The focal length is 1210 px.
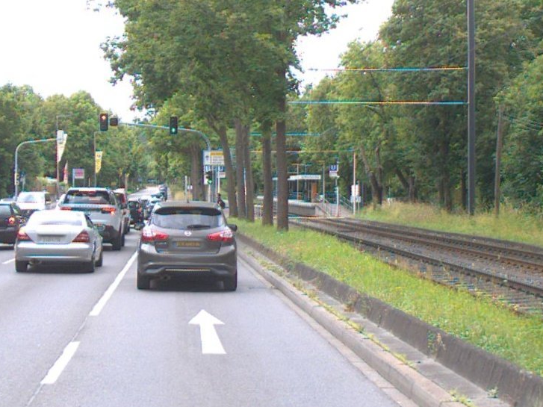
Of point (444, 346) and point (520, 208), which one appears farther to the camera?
point (520, 208)

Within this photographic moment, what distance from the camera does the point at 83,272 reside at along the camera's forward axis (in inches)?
1029

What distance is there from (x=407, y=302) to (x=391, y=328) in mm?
1017

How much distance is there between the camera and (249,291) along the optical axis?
840 inches

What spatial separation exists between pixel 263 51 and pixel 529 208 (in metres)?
22.1

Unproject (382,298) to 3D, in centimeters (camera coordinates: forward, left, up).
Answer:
(1513, -138, -113)

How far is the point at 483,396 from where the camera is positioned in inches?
354

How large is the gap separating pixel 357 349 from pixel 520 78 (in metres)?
46.8

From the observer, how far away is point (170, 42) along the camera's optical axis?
37.8 meters

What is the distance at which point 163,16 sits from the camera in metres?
38.9

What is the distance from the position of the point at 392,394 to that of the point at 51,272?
55.7ft

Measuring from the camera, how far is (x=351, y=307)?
15872 millimetres

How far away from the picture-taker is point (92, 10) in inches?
1490

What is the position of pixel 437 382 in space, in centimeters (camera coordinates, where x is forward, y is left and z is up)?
(977, -133, -138)

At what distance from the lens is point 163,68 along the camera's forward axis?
3829 cm

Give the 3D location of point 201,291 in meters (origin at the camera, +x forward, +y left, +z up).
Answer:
(21.07, 1.23, -1.47)

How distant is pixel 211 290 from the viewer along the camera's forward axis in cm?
2169

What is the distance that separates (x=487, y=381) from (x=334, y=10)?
39769 millimetres

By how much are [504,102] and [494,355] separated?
4733 centimetres
